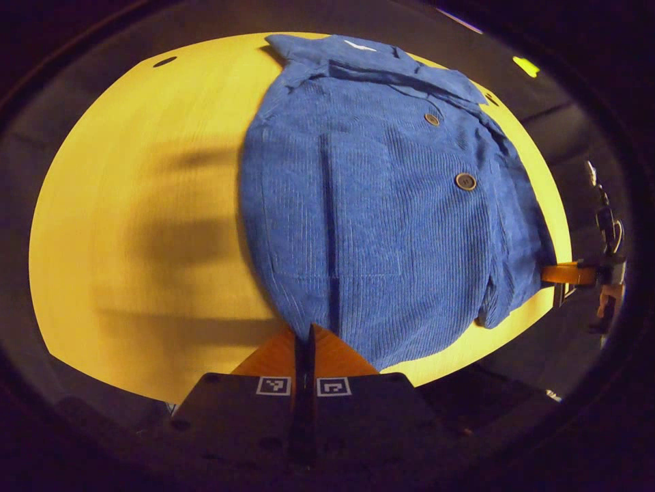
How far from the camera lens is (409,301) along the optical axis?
16.4cm

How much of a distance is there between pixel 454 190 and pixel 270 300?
198mm

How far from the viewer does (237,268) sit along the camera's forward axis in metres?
0.144

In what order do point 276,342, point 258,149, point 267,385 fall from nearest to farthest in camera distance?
1. point 267,385
2. point 276,342
3. point 258,149

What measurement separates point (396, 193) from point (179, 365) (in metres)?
0.246

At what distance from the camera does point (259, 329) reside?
5.55 inches

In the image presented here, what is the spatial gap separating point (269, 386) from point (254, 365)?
0.024 meters

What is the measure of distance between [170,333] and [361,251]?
0.166m

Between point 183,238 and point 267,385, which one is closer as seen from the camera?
point 267,385

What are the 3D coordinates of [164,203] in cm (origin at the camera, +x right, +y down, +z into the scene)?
(-12.8, -4.1, 13.6)

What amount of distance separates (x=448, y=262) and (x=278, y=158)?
0.175 meters

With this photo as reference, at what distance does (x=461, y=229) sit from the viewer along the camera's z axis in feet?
0.579

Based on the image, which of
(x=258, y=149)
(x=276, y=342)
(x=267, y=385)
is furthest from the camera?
(x=258, y=149)

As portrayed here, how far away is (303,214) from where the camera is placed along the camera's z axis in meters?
0.155

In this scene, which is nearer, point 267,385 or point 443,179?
point 267,385

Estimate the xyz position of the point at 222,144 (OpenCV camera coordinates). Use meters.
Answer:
(-0.088, -0.102, 0.155)

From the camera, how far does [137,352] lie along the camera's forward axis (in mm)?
113

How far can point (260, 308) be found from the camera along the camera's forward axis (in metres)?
0.144

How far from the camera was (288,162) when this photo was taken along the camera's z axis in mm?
158

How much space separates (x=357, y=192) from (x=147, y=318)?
0.675 ft

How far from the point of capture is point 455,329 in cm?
16.7

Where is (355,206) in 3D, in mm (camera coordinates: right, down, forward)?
(22, -34, 162)
